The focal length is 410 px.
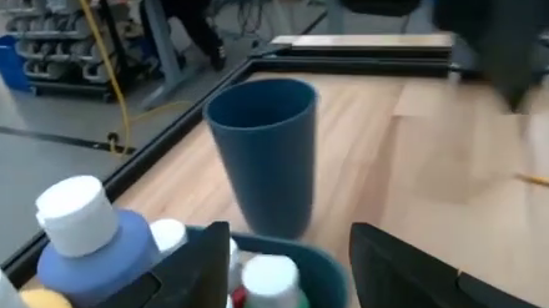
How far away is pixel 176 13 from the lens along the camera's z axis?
282.1 centimetres

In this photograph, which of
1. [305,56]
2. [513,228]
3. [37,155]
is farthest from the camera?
[37,155]

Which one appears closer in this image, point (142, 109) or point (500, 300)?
point (500, 300)

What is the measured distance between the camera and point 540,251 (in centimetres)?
30.8

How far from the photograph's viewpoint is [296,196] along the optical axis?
31.5cm

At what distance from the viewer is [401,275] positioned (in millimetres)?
76

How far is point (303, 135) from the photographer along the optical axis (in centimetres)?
28.8

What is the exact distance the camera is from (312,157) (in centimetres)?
31.2

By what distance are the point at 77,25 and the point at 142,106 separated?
66.3 centimetres

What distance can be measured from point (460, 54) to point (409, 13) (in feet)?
1.426

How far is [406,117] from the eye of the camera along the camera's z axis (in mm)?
501

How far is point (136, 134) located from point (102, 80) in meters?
0.682

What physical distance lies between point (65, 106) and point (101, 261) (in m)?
3.199

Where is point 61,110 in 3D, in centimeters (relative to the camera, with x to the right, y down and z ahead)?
(-156.4, -32.0, 289.8)

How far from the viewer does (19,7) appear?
2.735 meters

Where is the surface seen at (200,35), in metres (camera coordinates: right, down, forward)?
(-0.540, -0.852, 2.929)

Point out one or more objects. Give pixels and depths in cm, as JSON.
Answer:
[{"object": "green bottle", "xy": [271, 300], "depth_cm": 18.6}]

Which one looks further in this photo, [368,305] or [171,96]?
[171,96]
